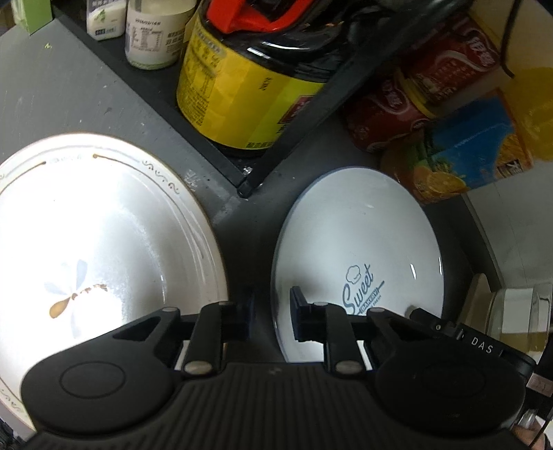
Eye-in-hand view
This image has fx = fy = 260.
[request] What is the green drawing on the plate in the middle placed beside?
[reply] The drawing is blue, beside blue lettering
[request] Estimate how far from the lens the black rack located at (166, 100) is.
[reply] The camera sees the black rack located at (166, 100) at a depth of 6.4 inches.
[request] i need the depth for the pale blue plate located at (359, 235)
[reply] From where the picture was taken, the pale blue plate located at (359, 235) is about 8.8 inches away.
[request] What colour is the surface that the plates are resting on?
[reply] Dark grey
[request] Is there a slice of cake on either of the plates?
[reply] No, there is no cake on either plate.
